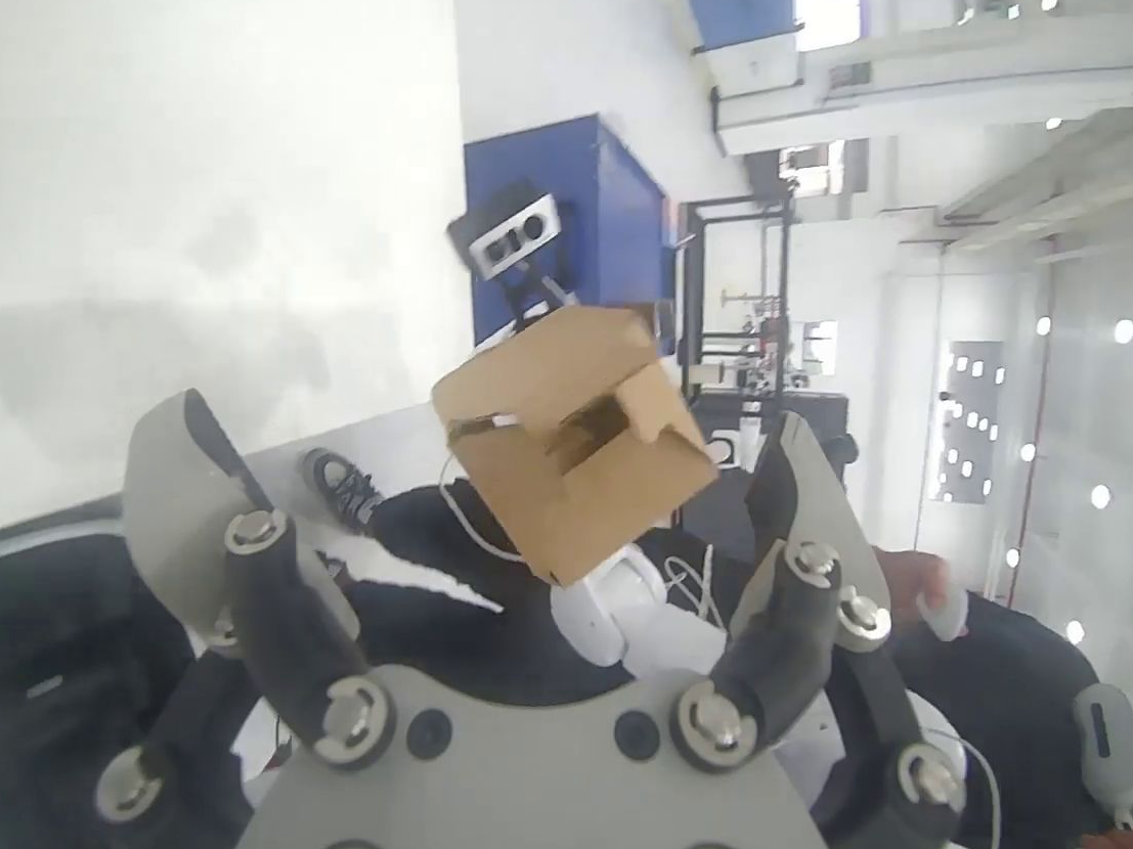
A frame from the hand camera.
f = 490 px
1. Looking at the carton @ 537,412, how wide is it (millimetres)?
78 millimetres.
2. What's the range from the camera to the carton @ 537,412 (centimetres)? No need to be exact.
16 centimetres.
